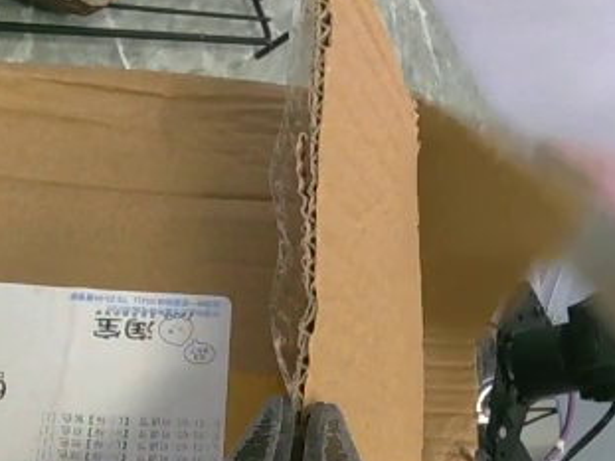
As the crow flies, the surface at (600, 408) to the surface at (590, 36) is 39.6 cm.
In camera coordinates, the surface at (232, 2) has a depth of 56.2 cm.
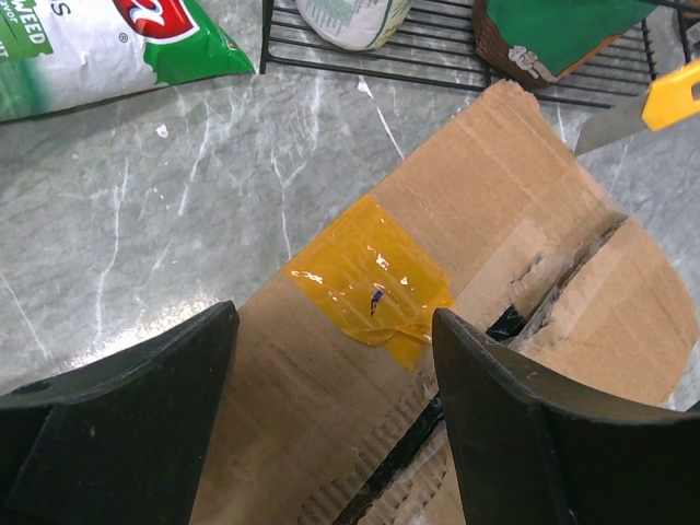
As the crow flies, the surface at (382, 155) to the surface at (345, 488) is 28.9 cm.
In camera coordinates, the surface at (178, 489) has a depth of 10.6 cm.
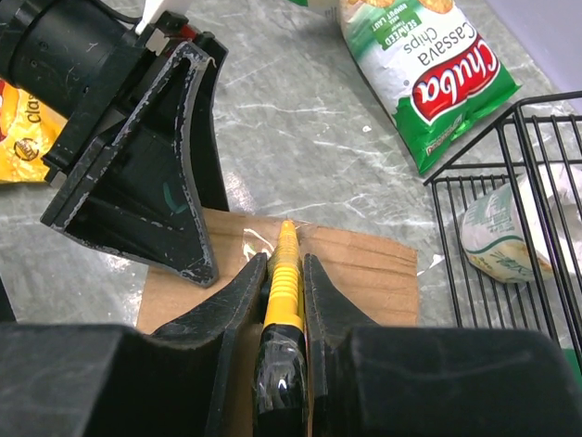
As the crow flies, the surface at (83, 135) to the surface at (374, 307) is 17.5 cm.
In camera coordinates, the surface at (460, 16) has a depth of 39.3 cm.
